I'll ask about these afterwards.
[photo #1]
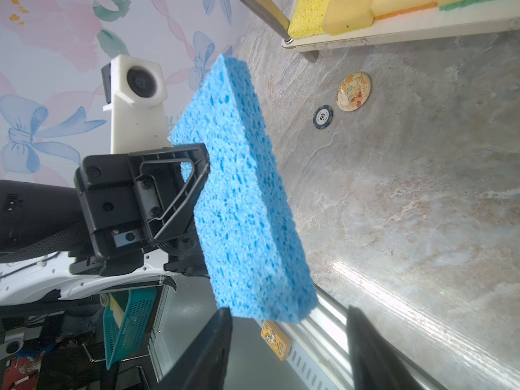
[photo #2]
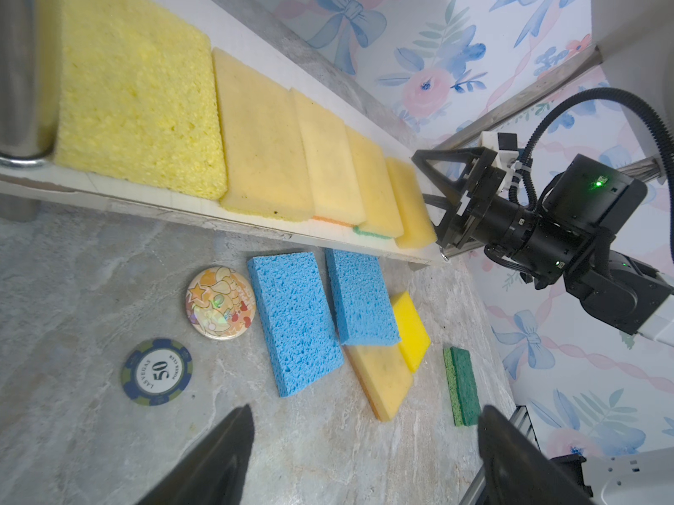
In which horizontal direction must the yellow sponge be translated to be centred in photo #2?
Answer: Right
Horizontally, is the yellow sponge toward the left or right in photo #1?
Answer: Right
